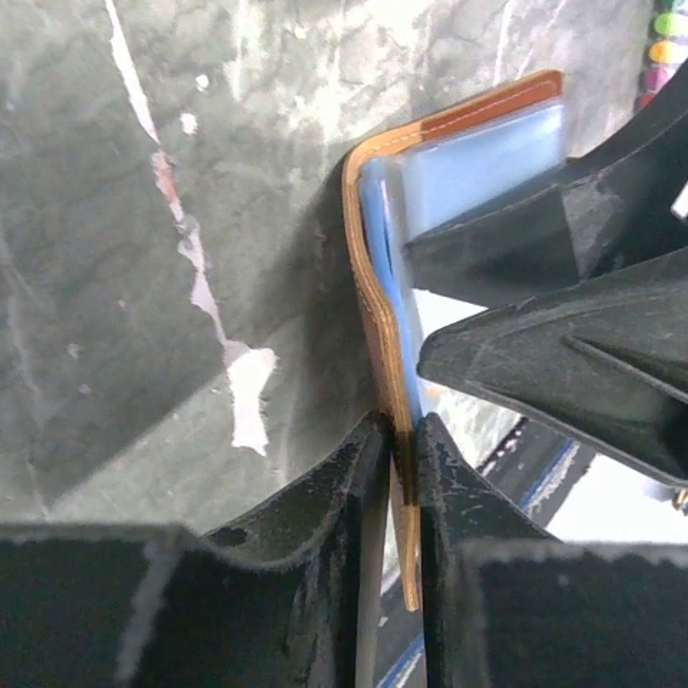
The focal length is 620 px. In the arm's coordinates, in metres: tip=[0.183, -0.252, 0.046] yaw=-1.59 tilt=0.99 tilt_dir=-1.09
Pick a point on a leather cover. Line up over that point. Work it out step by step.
Leather cover: at (533, 89)
Where the gripper would land: (280, 366)
Gap right in the picture ≈ 0.113 m
Gap up in the picture ≈ 0.066 m
Picture right, in the arm's axes = (cos(yaw), sin(yaw)) = (cos(-1.59), sin(-1.59)) = (-0.019, -1.000)
Picture up, in the arm's axes = (-sin(yaw), cos(yaw)) = (1.000, -0.019)
Move = gap right · picture right + gap up · picture up = 0.113 · (-0.019, -1.000) + 0.066 · (1.000, -0.019) = (0.064, -0.114) m
Target = tip + move = (0.183, -0.252) + (0.064, -0.114) = (0.247, -0.366) m
Length of the move = √(0.064² + (-0.114)²) = 0.131 m
Lined up before the move (within 0.02 m)? 0.131 ≥ 0.02, so no
